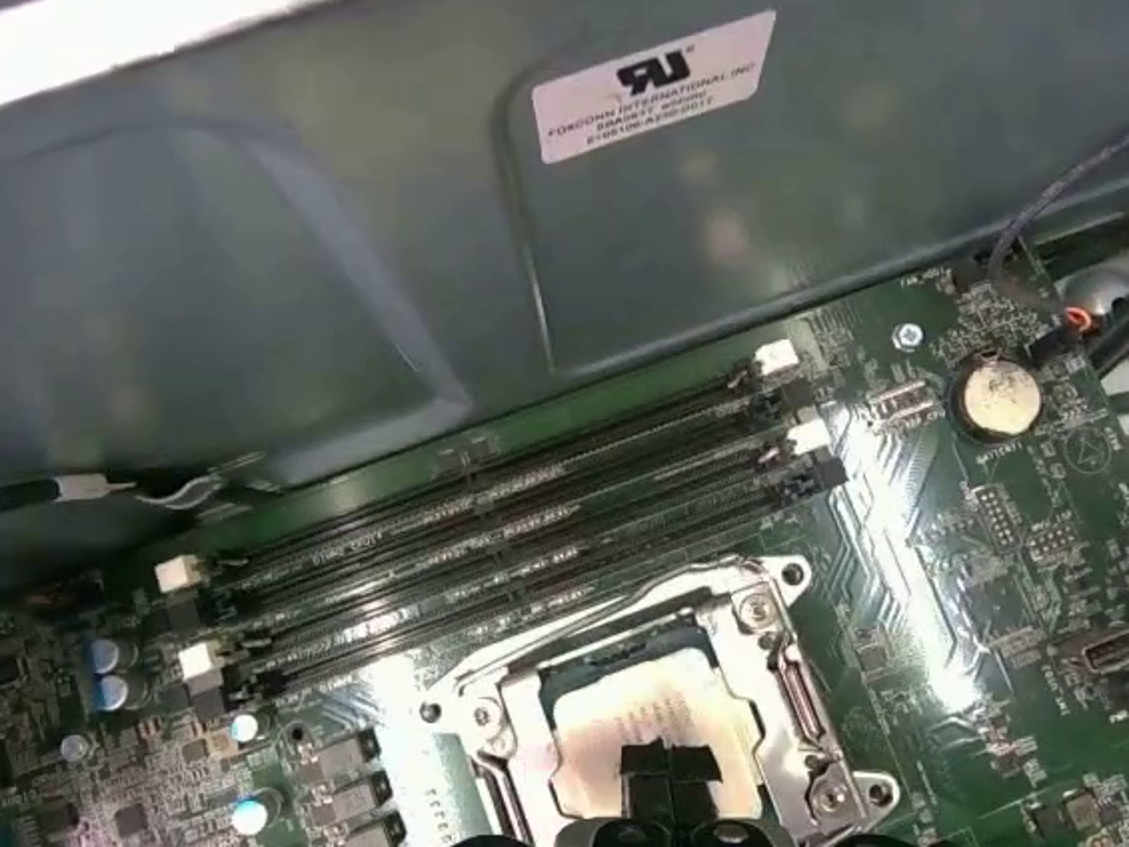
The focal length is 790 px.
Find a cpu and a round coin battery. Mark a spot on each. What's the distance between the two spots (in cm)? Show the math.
Cpu: at (632, 724), depth ~ 18.6 cm
Round coin battery: at (994, 398), depth ~ 20.1 cm
Gap across the image ~ 12.1 cm
Depth gap = 20.1 - 18.6 = 1.5 cm
Total distance = sqrt(gap across the image**2 + depth gap**2) = sqrt(12.1**2 + 1.5**2) = 12.2 cm
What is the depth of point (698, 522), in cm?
19.9
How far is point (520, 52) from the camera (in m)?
0.08
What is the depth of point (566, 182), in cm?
11.3
